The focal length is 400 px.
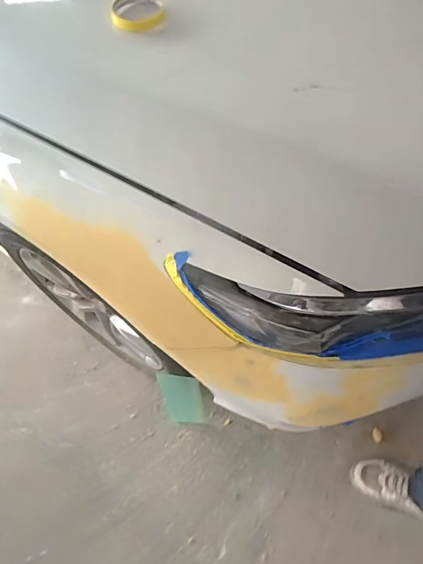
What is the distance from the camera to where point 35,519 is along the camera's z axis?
1.097m

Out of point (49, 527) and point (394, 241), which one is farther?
point (49, 527)

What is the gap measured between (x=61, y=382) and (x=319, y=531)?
0.833 m

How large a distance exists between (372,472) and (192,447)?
0.486 meters

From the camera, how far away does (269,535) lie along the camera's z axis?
3.408ft

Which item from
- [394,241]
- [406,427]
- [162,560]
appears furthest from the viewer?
[406,427]

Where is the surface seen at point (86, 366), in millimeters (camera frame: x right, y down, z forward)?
(-389, 262, 1271)

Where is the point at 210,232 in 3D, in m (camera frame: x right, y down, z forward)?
(-0.002, -0.070, 0.551)

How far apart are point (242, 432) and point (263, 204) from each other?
83.6 centimetres

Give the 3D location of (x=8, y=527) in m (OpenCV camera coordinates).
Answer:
(-0.530, 0.637, 1.088)

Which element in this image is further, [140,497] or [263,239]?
[140,497]

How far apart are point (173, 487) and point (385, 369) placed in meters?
0.734

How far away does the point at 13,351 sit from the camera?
51.01 inches

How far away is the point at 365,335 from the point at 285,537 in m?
0.695

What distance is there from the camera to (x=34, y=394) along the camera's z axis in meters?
1.242

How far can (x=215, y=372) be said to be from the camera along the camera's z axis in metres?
0.709

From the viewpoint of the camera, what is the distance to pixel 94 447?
1180 mm

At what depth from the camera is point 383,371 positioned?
65.4 cm

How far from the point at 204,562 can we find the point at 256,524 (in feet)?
0.516

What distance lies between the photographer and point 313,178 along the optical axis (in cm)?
50.8

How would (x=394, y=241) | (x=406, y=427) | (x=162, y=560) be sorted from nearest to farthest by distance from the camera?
(x=394, y=241), (x=162, y=560), (x=406, y=427)

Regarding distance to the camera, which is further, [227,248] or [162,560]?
[162,560]

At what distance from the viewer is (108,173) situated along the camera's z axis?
576 mm
